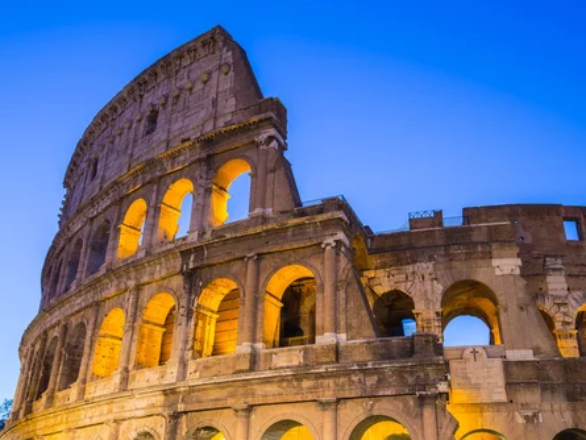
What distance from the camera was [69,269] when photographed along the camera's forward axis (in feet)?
71.4

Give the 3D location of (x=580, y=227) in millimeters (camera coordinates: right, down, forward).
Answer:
(9120, 230, 17803)

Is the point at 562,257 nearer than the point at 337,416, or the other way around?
the point at 337,416

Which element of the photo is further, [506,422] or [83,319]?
[83,319]

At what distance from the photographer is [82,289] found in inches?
725

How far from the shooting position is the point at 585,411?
13.9 m

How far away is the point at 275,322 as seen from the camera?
1437cm

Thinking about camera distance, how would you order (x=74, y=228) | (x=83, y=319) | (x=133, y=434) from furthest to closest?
1. (x=74, y=228)
2. (x=83, y=319)
3. (x=133, y=434)

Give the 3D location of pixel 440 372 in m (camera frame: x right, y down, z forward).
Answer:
(3.04, 3.14, 11.72)

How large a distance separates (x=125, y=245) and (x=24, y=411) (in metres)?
6.63

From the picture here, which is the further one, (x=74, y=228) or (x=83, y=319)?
(x=74, y=228)

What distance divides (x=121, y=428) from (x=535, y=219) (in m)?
13.4

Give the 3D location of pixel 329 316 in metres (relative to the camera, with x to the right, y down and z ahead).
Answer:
(0.84, 2.20, 13.09)

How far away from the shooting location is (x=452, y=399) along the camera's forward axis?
14237 mm

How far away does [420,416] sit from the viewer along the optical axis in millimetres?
11628

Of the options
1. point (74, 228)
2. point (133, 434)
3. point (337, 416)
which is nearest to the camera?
point (337, 416)

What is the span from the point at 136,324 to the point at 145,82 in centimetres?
987

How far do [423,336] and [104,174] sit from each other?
14428 millimetres

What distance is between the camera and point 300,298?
1671cm

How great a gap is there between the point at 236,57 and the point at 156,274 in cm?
753

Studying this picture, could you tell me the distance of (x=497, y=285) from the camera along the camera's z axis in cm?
1539

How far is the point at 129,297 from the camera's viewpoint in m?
16.5

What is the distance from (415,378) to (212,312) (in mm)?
5909
